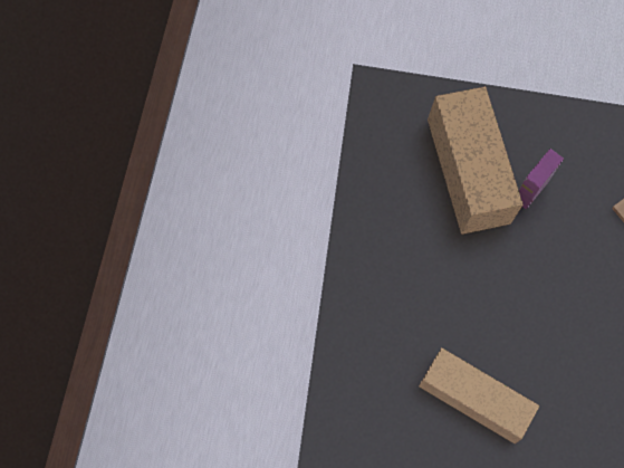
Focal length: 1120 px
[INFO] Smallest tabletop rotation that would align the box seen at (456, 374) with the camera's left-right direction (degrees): 31 degrees
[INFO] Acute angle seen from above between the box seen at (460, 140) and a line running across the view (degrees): 76 degrees
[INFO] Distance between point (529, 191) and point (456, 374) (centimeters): 18.8 centimeters
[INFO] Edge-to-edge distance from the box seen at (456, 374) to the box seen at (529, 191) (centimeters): 17.0 centimeters
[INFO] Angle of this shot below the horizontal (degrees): 70 degrees
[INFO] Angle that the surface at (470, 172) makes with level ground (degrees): 0 degrees
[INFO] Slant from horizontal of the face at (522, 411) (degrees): 0 degrees
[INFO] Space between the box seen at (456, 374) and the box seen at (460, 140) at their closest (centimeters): 12.0 centimeters
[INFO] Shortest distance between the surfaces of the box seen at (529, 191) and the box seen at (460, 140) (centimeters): 0.9 centimeters
